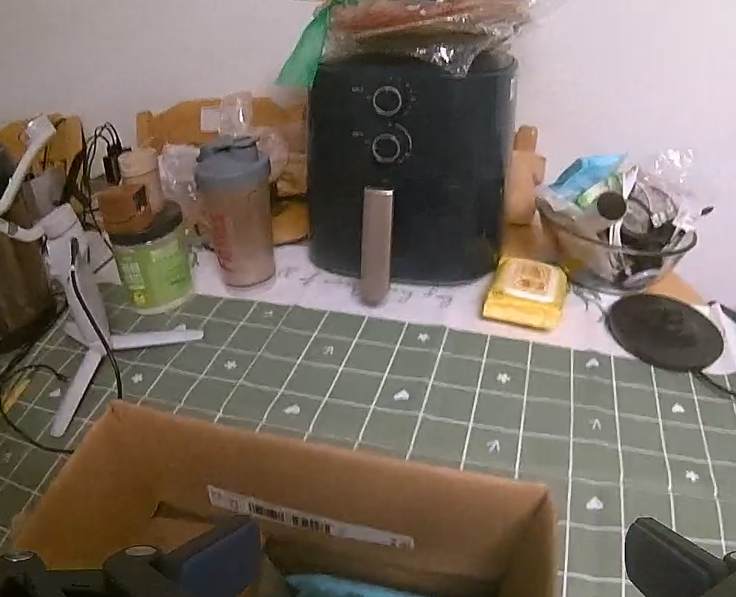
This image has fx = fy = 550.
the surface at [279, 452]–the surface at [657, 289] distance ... 62.4 cm
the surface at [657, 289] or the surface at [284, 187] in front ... the surface at [657, 289]
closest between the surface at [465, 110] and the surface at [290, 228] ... the surface at [465, 110]
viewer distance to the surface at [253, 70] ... 102.9 cm
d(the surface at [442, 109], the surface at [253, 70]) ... 59.5 cm
